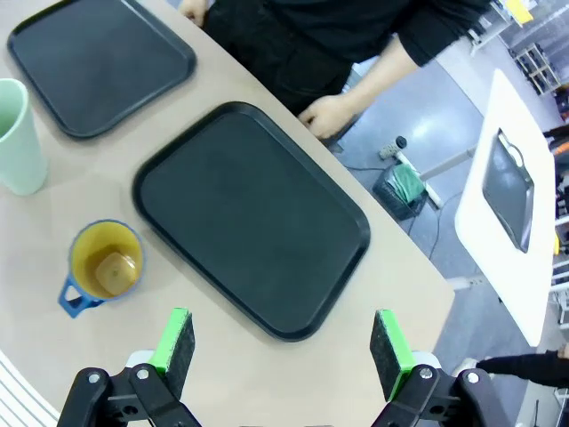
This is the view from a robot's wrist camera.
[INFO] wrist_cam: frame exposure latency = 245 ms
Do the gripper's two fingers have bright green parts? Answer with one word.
Yes
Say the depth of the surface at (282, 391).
Roughly 16.5 in
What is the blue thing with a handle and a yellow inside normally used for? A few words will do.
Holding drinks
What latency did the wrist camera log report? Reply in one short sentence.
The log reported a latency of 245 ms.
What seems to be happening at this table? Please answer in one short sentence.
A gripper seems to be getting ready to handle the cups and trays on the table.
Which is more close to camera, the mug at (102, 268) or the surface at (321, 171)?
The mug at (102, 268)
